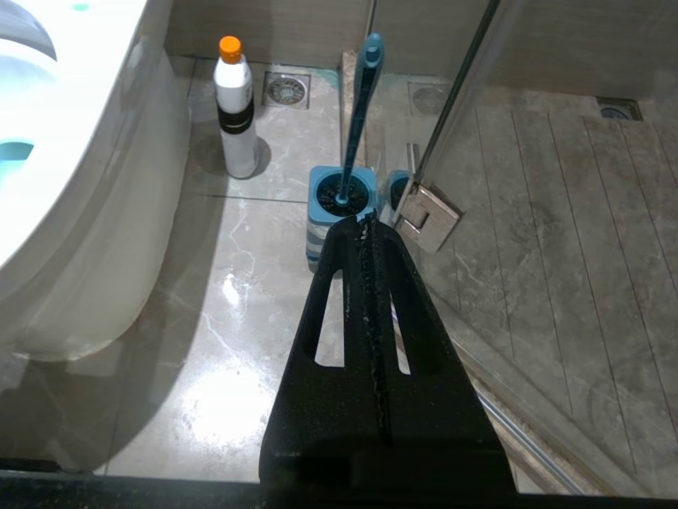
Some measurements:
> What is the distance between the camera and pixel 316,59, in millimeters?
Approx. 972 millimeters
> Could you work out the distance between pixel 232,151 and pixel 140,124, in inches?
Approx. 10.4 inches
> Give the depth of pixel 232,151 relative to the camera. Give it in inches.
Approx. 30.5 inches
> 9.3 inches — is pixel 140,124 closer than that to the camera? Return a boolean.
False
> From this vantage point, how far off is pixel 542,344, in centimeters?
Approx. 74.3 centimeters
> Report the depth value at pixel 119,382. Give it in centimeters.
Approx. 66.3 centimeters
